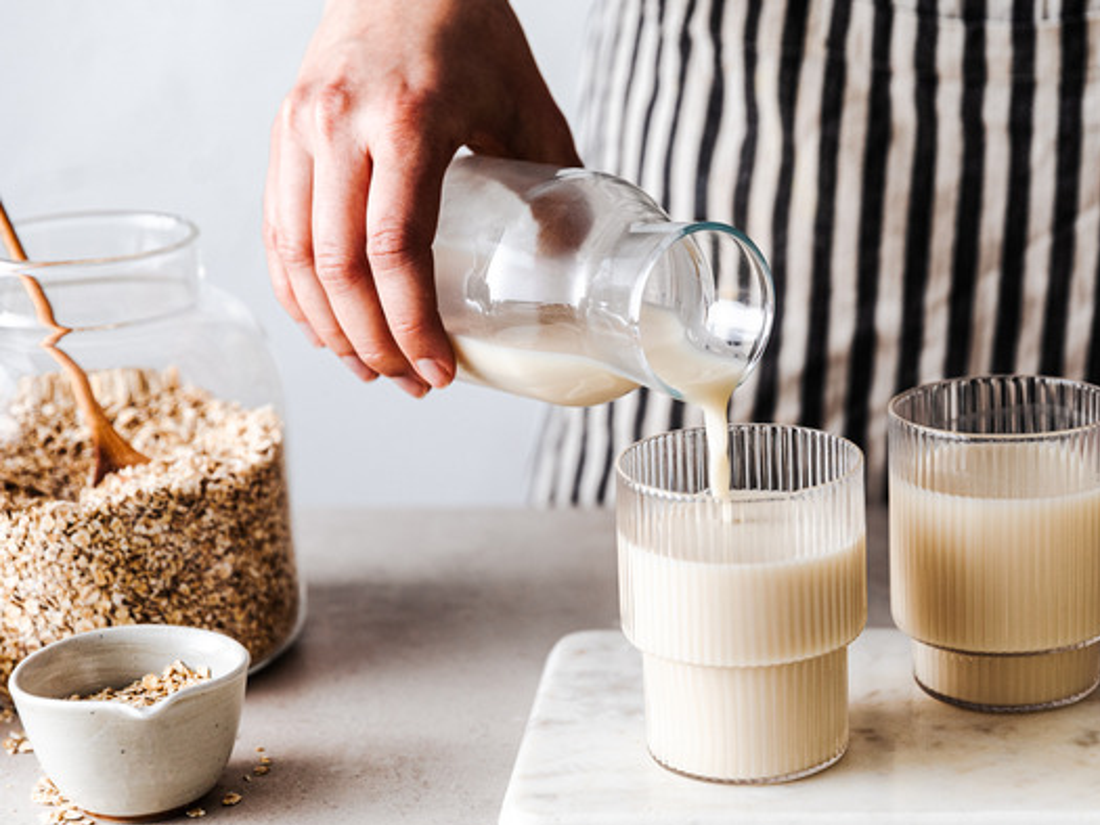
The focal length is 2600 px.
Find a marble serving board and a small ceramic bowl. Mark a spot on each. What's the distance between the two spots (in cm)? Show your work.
Marble serving board: pixel (883, 767), depth ≈ 83.9 cm
Small ceramic bowl: pixel (124, 731), depth ≈ 80.9 cm
Difference across the image ≈ 23.7 cm
Depth difference = 83.9 - 80.9 = 3.0 cm
Straight-line distance = √(difference across the image² + depth difference²) = √(23.7² + 3.0²) = 23.9 cm
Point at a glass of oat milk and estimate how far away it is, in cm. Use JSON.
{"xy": [744, 597], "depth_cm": 80.6}
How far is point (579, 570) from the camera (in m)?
1.03
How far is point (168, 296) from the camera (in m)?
0.93
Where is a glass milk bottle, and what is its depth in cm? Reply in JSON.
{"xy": [594, 290], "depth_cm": 80.6}
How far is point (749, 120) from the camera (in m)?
1.12
